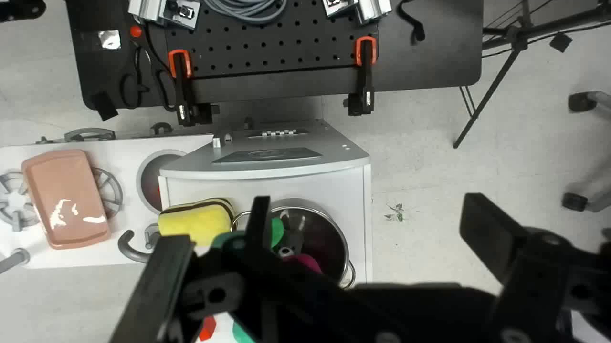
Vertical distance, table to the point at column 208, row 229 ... 0.179 m
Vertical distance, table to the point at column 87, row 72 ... 0.000 m
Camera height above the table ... 0.539 m
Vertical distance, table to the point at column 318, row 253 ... 0.155 m
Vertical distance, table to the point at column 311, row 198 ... 0.130 m
